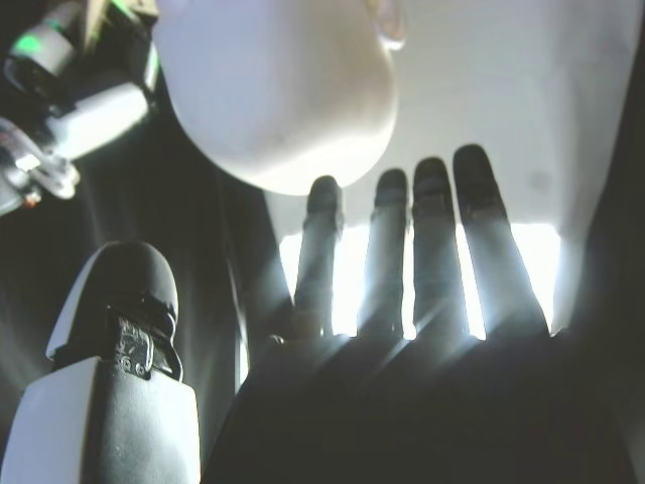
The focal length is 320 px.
From the camera's point of view, is the spot at pixel column 495, row 153 more than 40cm away? Write 1 for yes and 0 for no. 1
